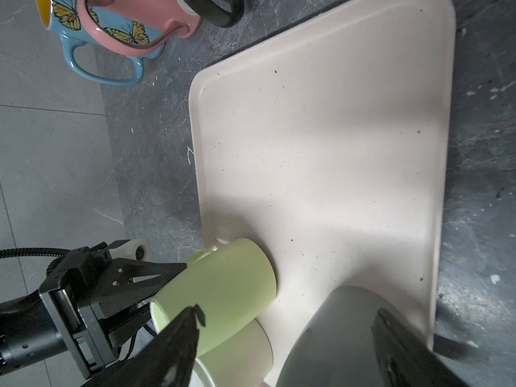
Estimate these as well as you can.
Going sideways from the right border of the picture to the green mug @ [218, 287], would the path cross the grey mug @ [342, 335]'s horizontal position?
yes
To stop the grey mug @ [342, 335] from being pushed sideways into the green mug @ [218, 287], which side of the grey mug @ [342, 335] should a stopper go on, left or right, as the camera sees it?
left
